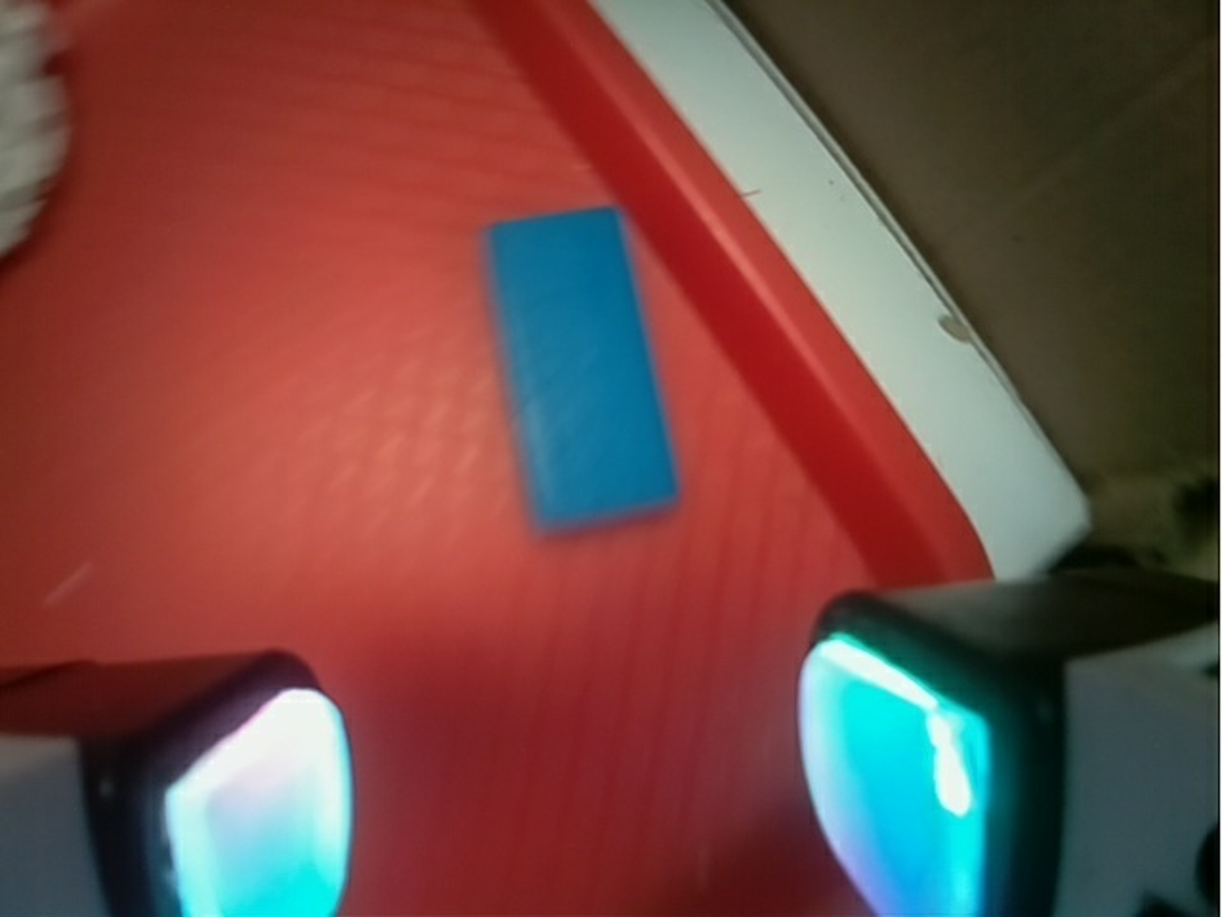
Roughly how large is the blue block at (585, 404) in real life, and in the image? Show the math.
Actual size ~ 6.2 cm
Edges: (548, 217), (609, 519)
Size in the image = sqrt((609 - 548)**2 + (519 - 217)**2) = 308 px
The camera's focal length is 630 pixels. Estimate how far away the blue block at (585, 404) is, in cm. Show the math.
Depth = focal length * actual size / size in the image = 630 * 6.2 / 308 = 12.7 cm
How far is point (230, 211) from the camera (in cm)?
13.4
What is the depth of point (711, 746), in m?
0.131
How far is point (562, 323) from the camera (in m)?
0.124
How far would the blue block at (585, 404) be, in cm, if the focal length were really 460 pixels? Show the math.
Depth = focal length * actual size / size in the image = 460 * 6.2 / 308 = 9.3 cm
